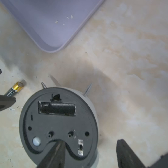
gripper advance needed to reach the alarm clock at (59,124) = 3.8 cm
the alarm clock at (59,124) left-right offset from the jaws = 4.3 cm to the left
